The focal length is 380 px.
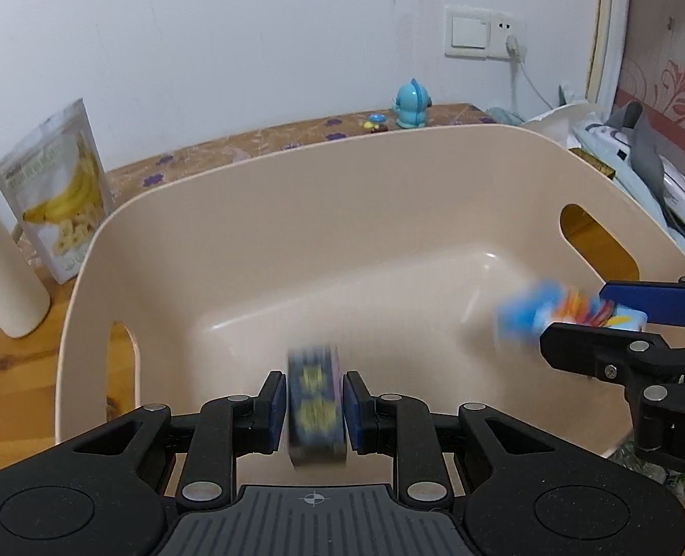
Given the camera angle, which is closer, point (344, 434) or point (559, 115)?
point (344, 434)

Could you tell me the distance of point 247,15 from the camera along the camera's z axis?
16.12 inches

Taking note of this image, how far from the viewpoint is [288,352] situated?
258 mm

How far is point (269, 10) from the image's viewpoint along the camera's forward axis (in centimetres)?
41.5

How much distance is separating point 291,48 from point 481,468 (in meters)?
0.542

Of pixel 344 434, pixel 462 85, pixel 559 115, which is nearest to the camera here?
pixel 344 434

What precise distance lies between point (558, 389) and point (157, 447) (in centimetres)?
23.2

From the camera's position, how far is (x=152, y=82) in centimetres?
42.6

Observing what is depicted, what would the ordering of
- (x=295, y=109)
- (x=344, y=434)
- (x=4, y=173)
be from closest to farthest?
1. (x=344, y=434)
2. (x=4, y=173)
3. (x=295, y=109)

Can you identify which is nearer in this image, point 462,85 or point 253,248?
point 253,248

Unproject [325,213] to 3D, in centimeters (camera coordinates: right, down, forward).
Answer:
(-1.1, -4.3, 25.1)

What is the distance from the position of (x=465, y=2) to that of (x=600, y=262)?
0.456m

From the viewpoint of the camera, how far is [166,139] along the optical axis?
492 mm

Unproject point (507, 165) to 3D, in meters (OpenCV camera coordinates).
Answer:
(0.125, -0.085, 0.260)

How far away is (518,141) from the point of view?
24.6 cm

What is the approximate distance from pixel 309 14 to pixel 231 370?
1.538 feet

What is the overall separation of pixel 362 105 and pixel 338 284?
1.266 ft

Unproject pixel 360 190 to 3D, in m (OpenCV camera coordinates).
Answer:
(0.012, -0.058, 0.248)

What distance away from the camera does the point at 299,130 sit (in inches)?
20.49

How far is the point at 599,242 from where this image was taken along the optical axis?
0.332 meters

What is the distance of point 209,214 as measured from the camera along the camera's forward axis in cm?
22.0

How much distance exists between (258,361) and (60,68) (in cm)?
48.1

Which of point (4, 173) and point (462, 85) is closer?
point (4, 173)
